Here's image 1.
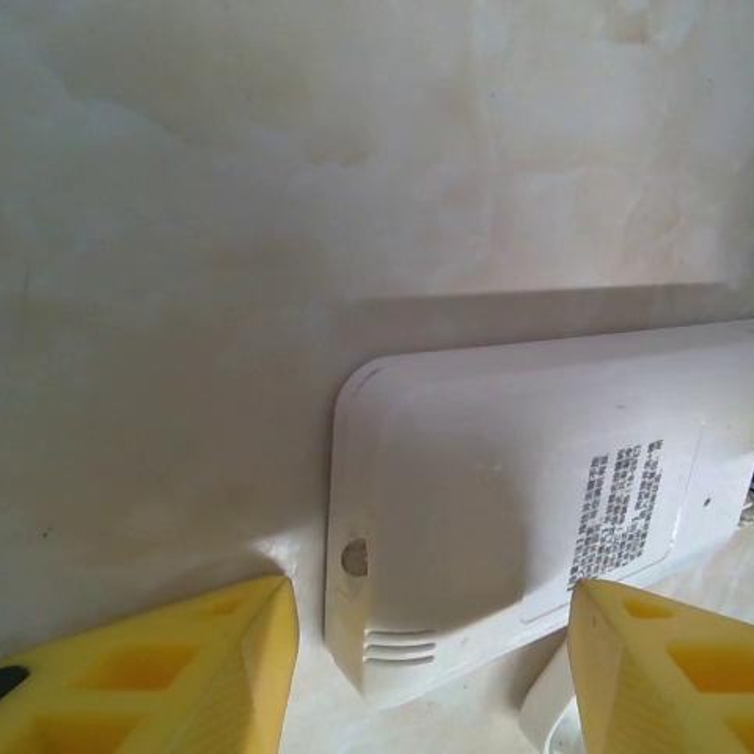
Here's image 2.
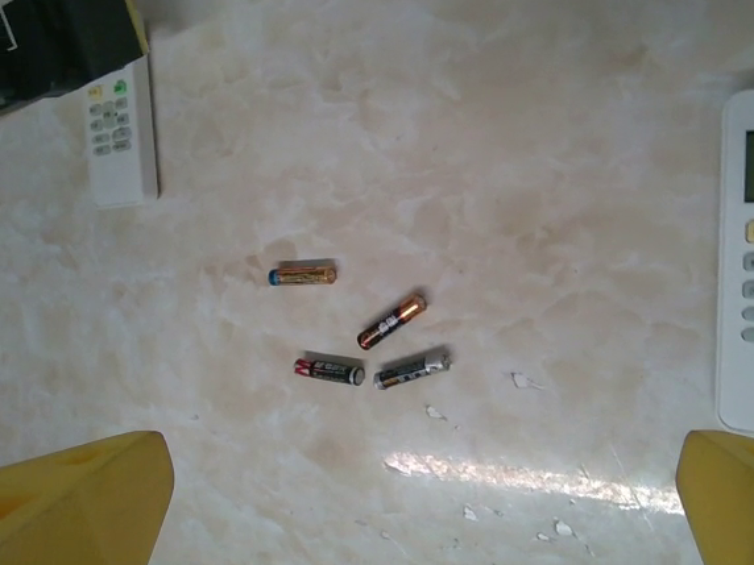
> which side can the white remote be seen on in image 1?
right
